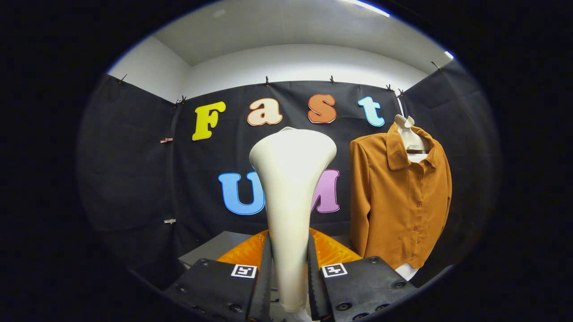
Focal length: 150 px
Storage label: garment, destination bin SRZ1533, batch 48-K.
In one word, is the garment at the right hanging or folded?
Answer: Hanging
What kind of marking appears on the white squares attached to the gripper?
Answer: The white squares bear black, blocky marker patterns.
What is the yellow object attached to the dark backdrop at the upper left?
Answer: A letter F
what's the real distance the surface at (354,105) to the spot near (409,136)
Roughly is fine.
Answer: approximately 66 cm
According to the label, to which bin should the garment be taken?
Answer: The garment should be taken to bin SRZ1533.
